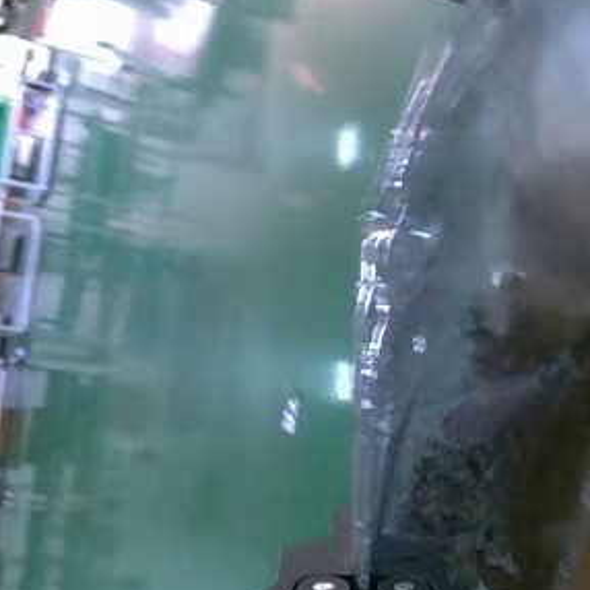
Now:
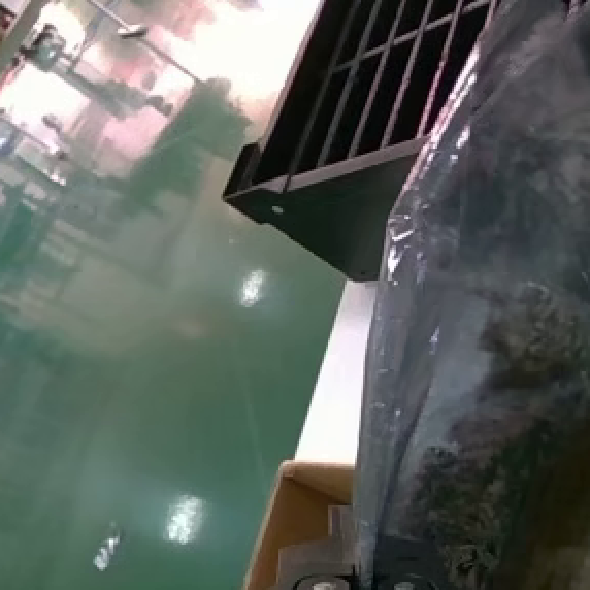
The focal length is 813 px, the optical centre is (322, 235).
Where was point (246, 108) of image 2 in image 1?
out of view
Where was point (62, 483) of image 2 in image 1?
[229, 370]
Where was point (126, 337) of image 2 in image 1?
[244, 220]
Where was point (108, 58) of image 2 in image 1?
out of view
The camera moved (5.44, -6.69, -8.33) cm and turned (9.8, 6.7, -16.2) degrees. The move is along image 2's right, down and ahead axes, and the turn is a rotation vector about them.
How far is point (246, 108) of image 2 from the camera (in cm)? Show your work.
Same point in image 1: out of view, so can't triangulate
Estimated depth: about 352.2 cm
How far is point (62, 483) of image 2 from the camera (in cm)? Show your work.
Same point in image 1: (229, 370)
Lens distortion: small
Without the rotation = (229, 370) rotated by (-9.8, -6.7, 16.2) degrees = (69, 474)
Shift in y = 474 - 483 = -9 px, too small to triangulate
Estimated depth: about 296.3 cm
